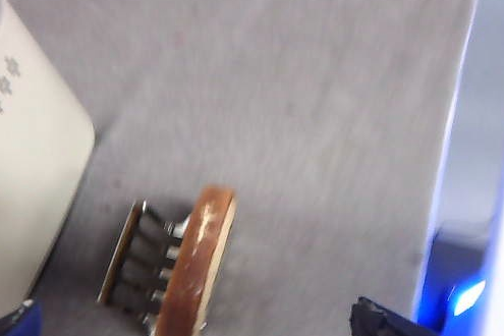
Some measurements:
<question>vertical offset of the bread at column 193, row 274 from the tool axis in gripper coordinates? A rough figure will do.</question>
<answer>0.04 meters down</answer>
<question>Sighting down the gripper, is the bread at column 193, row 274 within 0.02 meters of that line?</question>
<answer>Nope</answer>
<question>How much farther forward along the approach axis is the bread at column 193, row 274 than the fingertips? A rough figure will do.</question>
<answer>0.10 meters</answer>
